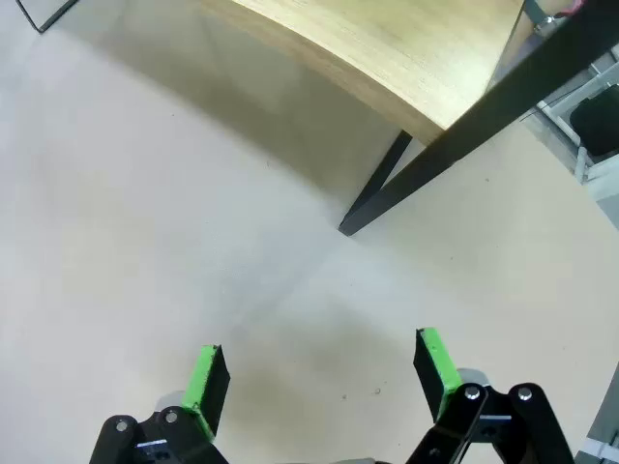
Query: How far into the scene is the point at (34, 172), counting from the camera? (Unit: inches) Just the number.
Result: 10.0
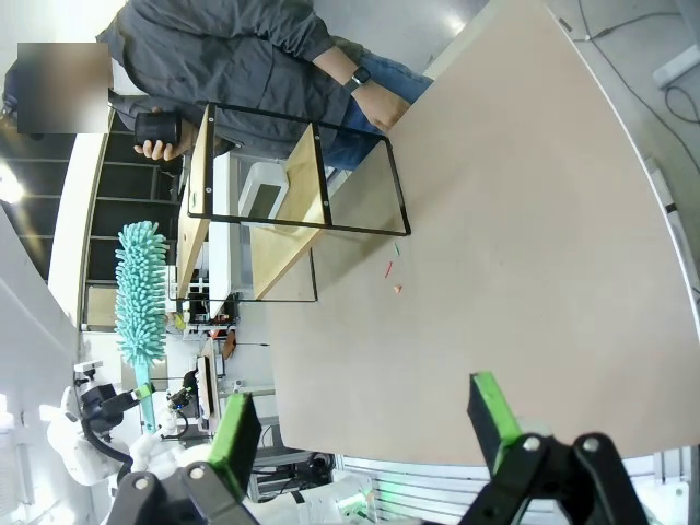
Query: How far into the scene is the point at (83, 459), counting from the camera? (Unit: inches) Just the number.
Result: 23.5
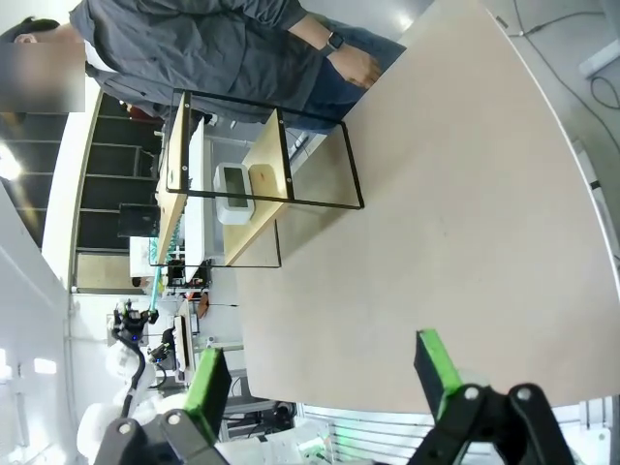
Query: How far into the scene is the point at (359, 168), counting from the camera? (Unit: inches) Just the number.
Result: 28.9
